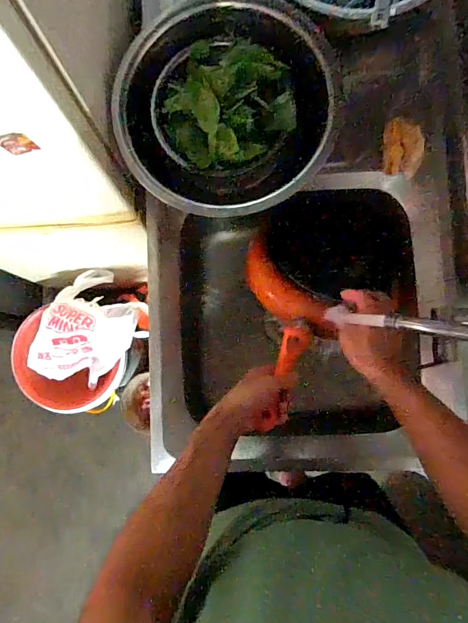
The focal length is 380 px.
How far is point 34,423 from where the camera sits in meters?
1.53

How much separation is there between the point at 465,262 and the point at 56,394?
1.14 metres

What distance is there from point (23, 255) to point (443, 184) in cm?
107.2

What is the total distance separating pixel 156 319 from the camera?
664mm

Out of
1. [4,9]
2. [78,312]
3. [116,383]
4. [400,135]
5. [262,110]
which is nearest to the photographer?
[4,9]

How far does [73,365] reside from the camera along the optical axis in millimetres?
1145

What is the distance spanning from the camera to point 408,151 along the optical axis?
66.8 cm

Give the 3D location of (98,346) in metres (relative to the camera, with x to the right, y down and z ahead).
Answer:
(-0.384, 0.101, 1.063)

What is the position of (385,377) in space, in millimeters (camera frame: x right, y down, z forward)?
(183, 82, 471)

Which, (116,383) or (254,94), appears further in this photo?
(116,383)

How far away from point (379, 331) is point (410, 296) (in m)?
0.26

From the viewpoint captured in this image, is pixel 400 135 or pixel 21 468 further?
pixel 21 468

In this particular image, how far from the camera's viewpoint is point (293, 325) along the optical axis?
614mm

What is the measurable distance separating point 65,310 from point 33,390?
345 mm

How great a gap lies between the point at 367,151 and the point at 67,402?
108.5 centimetres

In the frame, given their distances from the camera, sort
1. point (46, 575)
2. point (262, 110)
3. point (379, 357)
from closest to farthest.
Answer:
point (379, 357)
point (262, 110)
point (46, 575)

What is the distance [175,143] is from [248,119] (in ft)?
0.39

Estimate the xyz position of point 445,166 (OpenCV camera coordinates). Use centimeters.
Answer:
(33.9, -23.2, 65.3)

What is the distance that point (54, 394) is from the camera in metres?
1.18

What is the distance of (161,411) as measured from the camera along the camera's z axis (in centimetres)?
64.2

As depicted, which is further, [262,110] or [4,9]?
[262,110]

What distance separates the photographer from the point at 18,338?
3.637ft

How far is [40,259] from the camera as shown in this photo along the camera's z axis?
1153mm
